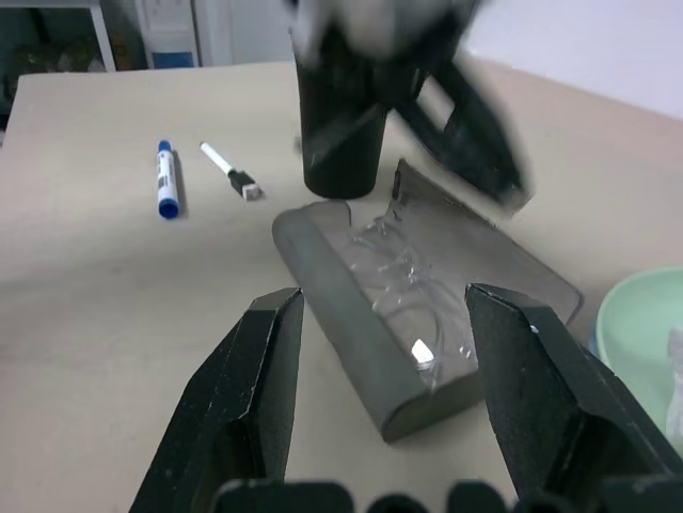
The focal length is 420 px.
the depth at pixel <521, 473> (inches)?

about 2.9 in

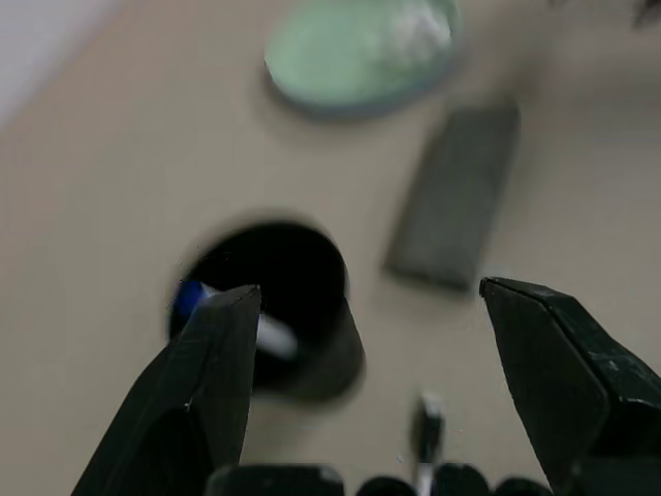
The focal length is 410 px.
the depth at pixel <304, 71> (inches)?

about 15.9 in

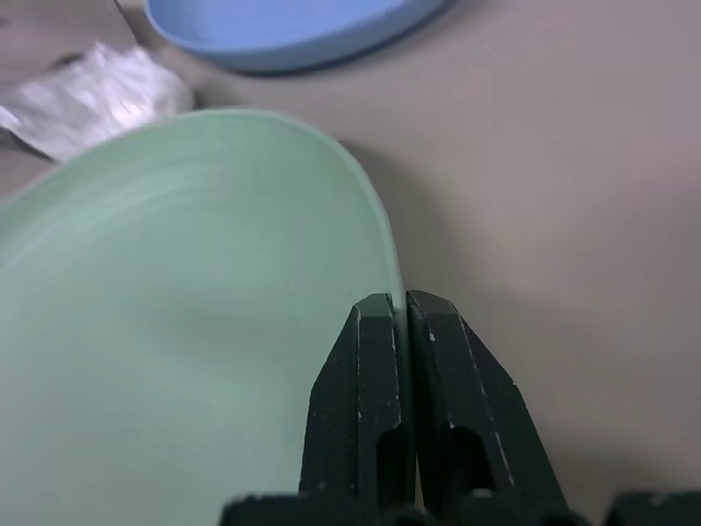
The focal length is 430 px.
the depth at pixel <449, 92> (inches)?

about 6.1 in

